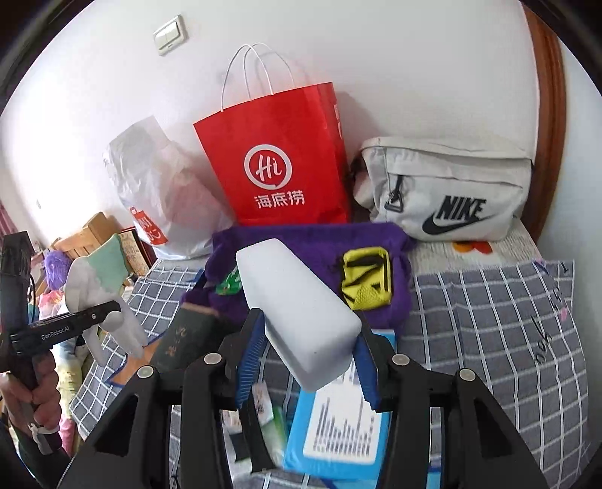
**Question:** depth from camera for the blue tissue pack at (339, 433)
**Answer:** 15.9 centimeters

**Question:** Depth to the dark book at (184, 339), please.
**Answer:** 26.4 centimeters

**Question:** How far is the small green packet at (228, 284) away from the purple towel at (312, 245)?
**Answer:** 16.8 centimeters

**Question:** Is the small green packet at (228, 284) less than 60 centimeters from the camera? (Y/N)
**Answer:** Y

